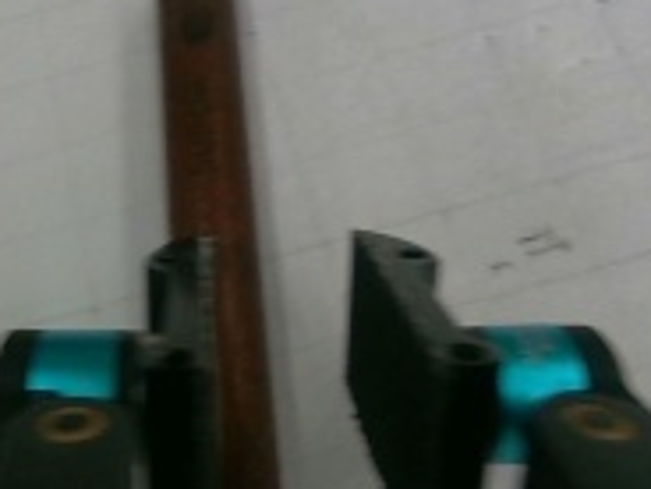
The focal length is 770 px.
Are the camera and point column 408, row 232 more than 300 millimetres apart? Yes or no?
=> no
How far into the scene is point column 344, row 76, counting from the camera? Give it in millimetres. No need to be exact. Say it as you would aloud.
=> one hundred sixty-eight millimetres
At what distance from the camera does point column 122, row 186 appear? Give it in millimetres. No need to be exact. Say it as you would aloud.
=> one hundred fifty-nine millimetres
